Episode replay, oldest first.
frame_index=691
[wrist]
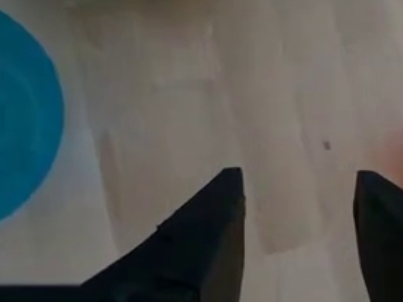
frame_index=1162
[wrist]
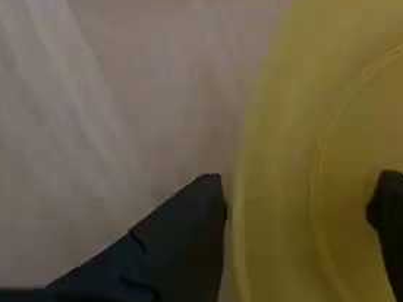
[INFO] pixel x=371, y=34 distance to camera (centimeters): 11.0
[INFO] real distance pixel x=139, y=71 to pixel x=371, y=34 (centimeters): 5.7
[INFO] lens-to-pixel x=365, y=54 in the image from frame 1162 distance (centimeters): 11.0
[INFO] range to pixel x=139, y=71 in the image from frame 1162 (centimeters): 11.4
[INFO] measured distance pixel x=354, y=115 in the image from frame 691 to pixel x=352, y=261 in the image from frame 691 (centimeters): 10.1
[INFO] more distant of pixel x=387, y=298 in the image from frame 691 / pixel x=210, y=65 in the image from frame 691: pixel x=210, y=65 in the image from frame 691
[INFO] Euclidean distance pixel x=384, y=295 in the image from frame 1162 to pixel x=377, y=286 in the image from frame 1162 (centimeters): 0.3
